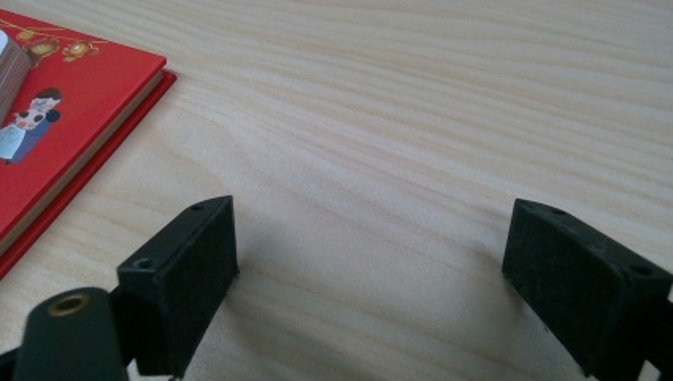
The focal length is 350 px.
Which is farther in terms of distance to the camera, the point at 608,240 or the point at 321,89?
the point at 321,89

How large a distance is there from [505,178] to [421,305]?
53 millimetres

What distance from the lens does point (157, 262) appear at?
5.9cm

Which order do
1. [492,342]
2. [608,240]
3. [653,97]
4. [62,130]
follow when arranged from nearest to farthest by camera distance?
1. [608,240]
2. [492,342]
3. [62,130]
4. [653,97]

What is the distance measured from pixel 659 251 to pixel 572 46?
0.093 metres

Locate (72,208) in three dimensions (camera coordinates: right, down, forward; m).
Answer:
(-0.086, 0.006, 0.111)

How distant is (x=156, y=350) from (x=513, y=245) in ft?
0.264

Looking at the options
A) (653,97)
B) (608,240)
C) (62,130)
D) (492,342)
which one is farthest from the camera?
(653,97)

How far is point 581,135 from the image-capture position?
4.94 inches

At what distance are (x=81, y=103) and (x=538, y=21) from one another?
191 millimetres

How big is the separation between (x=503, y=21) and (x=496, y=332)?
0.449 ft

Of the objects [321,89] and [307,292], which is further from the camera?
[321,89]

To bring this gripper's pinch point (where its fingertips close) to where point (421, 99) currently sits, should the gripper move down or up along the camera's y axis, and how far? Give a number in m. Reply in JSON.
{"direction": "up", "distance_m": 0.042}

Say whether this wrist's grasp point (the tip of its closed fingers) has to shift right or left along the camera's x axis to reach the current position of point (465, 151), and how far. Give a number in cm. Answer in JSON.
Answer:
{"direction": "right", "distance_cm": 3.7}

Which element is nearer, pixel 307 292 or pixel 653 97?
pixel 307 292

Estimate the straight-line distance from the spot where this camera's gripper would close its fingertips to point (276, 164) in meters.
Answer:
0.034

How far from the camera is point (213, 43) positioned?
0.150 m

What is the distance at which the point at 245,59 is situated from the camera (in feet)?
0.477

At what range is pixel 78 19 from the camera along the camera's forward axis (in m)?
0.158

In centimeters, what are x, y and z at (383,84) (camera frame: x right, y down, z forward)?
(1.9, -4.2, 13.8)

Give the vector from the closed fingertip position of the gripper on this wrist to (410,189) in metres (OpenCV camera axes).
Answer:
(0.016, -0.007, 0.002)

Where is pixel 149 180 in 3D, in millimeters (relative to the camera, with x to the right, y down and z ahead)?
(-63, -3, 117)

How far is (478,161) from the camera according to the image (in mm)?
120

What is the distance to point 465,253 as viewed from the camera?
10.4 centimetres

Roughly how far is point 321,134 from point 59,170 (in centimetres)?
8.4

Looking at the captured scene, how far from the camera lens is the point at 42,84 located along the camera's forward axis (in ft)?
0.400

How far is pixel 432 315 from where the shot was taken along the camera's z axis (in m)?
0.095
